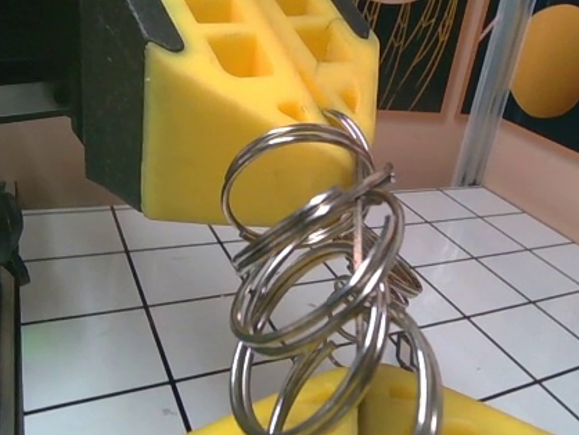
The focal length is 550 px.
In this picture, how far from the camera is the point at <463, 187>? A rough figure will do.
About 0.91 m from the camera.
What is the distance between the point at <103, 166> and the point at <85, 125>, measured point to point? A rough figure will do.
About 0.01 m, straight-line.
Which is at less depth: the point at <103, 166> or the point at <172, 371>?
The point at <103, 166>.
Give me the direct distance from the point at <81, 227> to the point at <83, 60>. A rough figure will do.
About 0.54 m, straight-line.
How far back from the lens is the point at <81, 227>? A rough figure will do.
Roughly 0.62 m from the viewpoint.
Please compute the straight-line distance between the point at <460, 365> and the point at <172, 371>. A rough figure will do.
Somewhere around 0.25 m.
